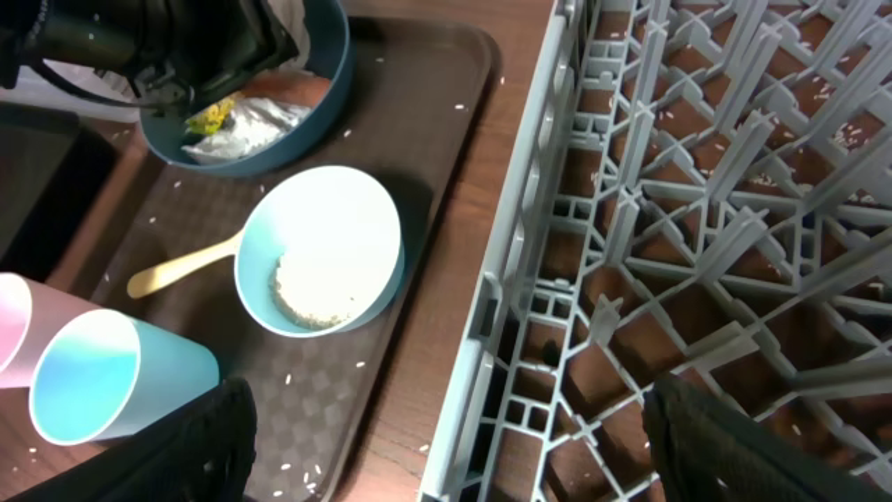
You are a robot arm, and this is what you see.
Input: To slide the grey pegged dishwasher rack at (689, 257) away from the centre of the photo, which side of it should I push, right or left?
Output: Left.
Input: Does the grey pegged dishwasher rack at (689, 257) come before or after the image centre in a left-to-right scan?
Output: After.
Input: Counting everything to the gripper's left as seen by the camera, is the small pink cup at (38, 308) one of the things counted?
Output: Yes.
